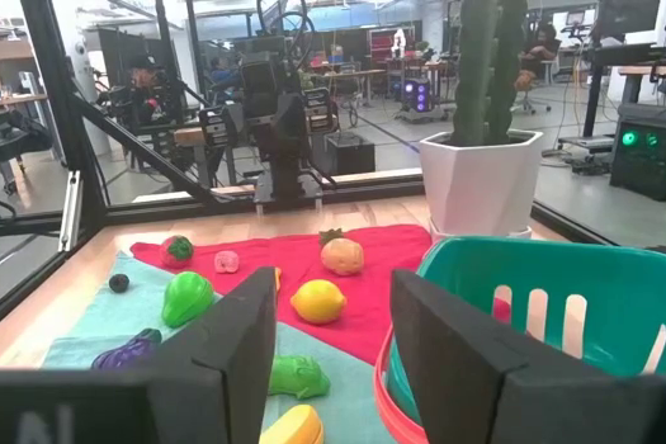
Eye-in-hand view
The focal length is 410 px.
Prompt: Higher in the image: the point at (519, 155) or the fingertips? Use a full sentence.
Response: In the image, the point at (519, 155) appears higher than the fingertips.

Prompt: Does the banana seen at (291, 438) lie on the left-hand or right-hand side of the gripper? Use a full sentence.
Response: The banana seen at (291, 438) lies to the gripper's left.

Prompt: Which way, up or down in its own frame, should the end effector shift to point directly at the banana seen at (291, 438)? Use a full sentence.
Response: In the gripper's own frame, the vertical direction toward the banana seen at (291, 438) is down.

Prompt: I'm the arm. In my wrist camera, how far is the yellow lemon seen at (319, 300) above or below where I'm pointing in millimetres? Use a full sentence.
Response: Seen from the wrist camera, the yellow lemon seen at (319, 300) sits off the gripper axis vertically, at 152 millimetres down.

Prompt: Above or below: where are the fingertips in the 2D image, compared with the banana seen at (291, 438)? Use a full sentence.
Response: In the 2D image, the fingertips are above the banana seen at (291, 438).

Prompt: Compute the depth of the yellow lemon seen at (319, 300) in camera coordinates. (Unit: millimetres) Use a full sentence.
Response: The distance from the camera to the yellow lemon seen at (319, 300) is 404 millimetres.

